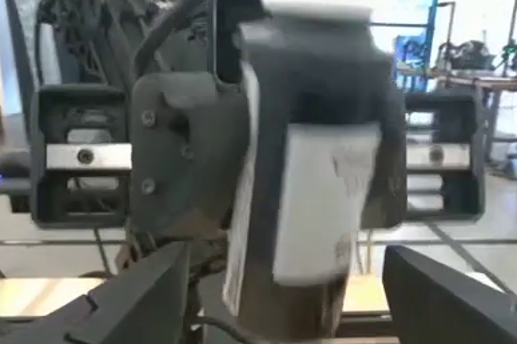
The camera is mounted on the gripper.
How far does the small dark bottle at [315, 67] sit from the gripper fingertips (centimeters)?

5

